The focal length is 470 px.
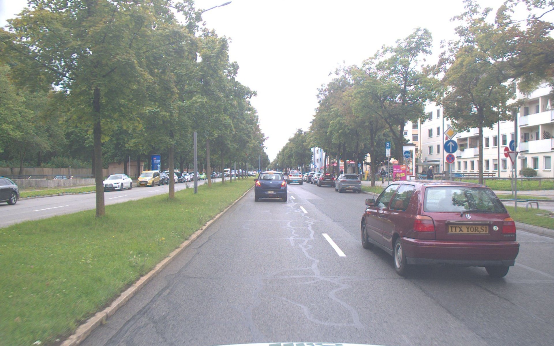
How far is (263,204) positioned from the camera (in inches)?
840

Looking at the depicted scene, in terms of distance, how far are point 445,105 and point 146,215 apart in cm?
1300

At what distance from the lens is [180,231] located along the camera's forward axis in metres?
9.97

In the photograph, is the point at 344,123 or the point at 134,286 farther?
the point at 344,123

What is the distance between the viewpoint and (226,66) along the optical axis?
2077 centimetres

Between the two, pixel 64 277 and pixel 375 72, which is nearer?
pixel 64 277

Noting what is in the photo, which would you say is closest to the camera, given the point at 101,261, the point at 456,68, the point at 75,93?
the point at 101,261

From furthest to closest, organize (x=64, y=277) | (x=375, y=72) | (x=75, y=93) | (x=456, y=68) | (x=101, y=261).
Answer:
(x=375, y=72) > (x=456, y=68) > (x=75, y=93) > (x=101, y=261) > (x=64, y=277)

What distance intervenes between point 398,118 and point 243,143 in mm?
14968

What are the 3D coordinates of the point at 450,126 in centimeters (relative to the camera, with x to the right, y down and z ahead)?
(757, -188, 2083)

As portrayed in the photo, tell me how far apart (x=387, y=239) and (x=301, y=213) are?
906 centimetres

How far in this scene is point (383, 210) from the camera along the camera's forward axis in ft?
27.6

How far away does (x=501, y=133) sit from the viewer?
59.6m

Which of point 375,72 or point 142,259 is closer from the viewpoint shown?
point 142,259

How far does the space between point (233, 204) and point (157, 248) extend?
12363 millimetres

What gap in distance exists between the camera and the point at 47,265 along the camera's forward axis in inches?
252

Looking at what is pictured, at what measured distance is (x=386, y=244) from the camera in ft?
25.9

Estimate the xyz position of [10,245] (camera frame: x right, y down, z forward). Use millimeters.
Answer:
(-4805, 1270, 8260)

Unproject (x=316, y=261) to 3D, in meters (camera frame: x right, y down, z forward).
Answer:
(0.59, 1.47, 7.88)

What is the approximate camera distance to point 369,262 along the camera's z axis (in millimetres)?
7839

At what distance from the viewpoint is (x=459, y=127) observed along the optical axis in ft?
63.6

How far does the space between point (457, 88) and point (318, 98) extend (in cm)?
3641

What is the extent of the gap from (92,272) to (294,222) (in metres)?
8.59
